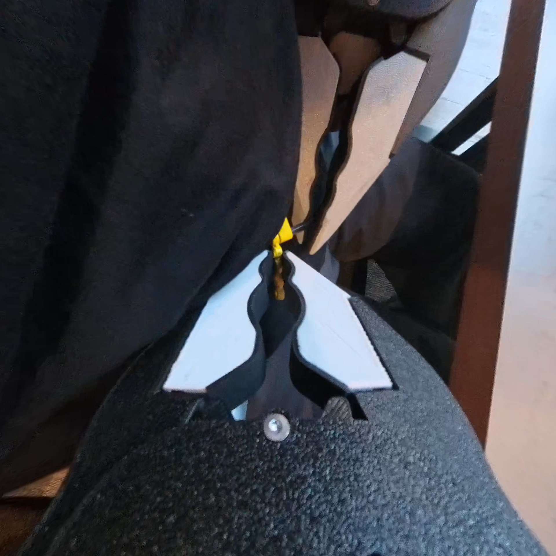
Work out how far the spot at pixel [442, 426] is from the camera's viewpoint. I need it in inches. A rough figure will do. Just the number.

2

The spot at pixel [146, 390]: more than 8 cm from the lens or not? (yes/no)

No.

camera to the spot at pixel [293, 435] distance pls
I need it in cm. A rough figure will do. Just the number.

5

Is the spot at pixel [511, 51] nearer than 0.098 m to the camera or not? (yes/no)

No.

